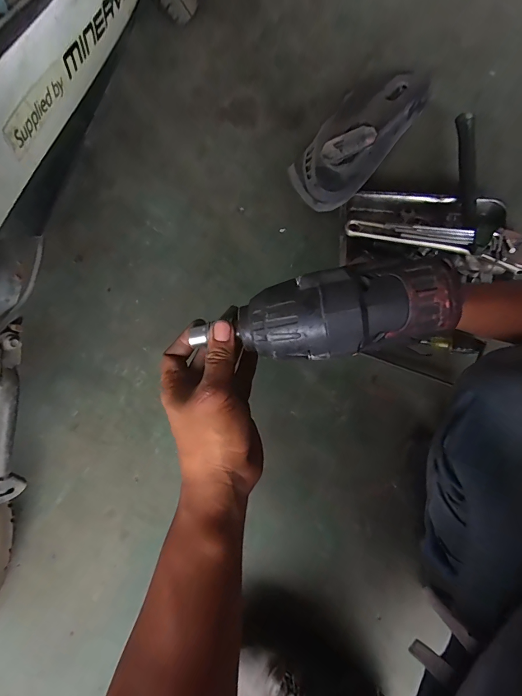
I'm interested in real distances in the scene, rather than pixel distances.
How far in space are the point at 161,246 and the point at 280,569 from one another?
2.202 ft

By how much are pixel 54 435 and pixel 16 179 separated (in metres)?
0.456

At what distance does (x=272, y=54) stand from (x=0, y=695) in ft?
4.805

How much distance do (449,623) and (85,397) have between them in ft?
2.150

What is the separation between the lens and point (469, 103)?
0.859 meters

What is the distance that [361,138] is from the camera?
2.307 feet

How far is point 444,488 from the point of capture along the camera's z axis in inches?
14.65

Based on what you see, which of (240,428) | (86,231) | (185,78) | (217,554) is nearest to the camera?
(217,554)

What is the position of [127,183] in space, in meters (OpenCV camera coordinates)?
(-0.302, -0.370, 0.798)

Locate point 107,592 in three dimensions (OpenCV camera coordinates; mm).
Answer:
(-270, 430, 622)

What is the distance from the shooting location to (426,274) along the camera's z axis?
245 mm

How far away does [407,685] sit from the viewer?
540 mm

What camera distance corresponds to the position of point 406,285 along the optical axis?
246mm

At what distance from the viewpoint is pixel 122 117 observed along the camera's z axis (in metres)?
0.816

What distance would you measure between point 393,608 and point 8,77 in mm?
886

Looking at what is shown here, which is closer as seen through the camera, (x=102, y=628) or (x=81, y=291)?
(x=102, y=628)

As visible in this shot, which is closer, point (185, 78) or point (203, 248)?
point (203, 248)

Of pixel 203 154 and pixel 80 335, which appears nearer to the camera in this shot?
pixel 80 335

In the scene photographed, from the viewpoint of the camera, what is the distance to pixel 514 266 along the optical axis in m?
0.653

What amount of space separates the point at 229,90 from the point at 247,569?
105.8 cm

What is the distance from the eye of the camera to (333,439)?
0.656m

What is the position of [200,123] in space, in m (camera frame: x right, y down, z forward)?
(-0.142, -0.528, 0.832)

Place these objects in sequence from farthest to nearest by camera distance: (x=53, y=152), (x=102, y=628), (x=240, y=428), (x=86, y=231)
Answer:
(x=86, y=231) > (x=102, y=628) > (x=53, y=152) > (x=240, y=428)
